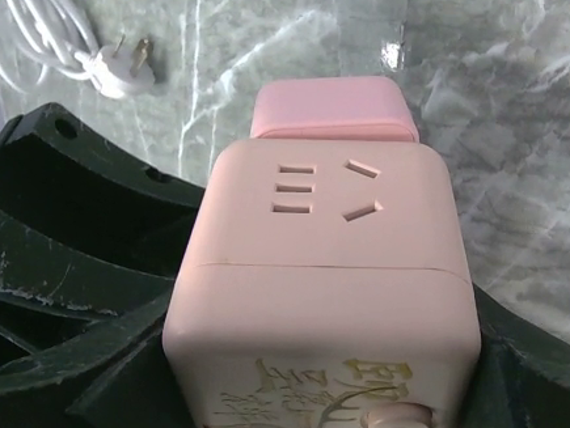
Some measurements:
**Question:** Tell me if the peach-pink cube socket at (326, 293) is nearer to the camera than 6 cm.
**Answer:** Nope

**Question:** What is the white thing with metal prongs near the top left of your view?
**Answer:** A power plug with its cable

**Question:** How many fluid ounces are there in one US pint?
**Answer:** There are 16 US fluid ounces in one US pint.

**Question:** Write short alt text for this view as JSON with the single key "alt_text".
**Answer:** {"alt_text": "A pale pink block with socket slots between dark gripper fingers, above a grey marbled surface with a white plug and cable."}

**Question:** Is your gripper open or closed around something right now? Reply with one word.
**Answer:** Open

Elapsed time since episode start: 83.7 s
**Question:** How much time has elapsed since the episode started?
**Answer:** 83.7 seconds

